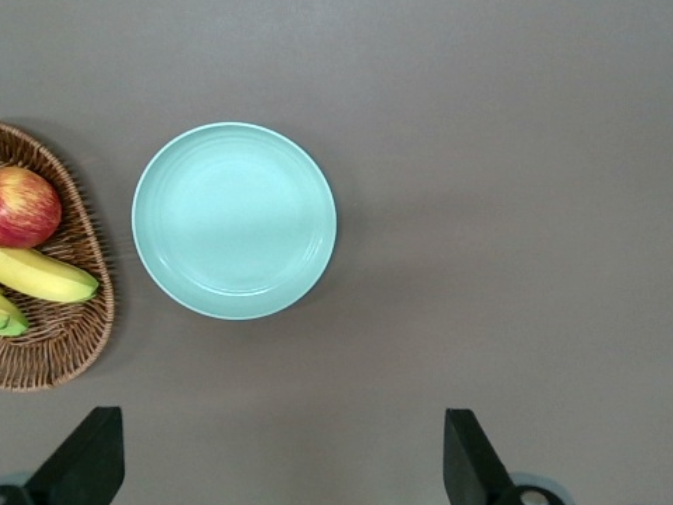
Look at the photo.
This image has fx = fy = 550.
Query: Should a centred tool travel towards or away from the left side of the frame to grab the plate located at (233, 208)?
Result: Towards.
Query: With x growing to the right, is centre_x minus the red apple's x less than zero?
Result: No.
